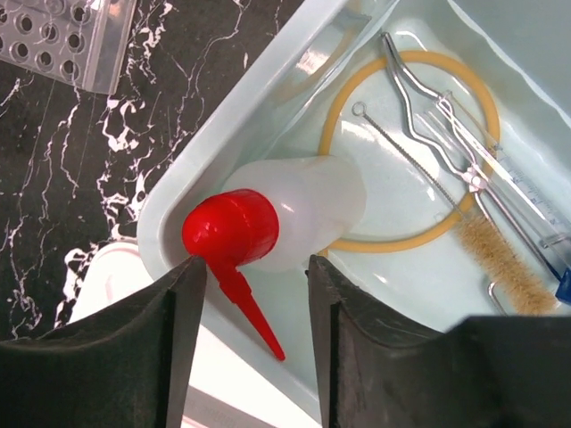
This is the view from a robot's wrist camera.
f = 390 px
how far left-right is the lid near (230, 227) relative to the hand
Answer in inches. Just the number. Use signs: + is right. -0.4
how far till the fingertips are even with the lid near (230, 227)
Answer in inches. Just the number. 0.6
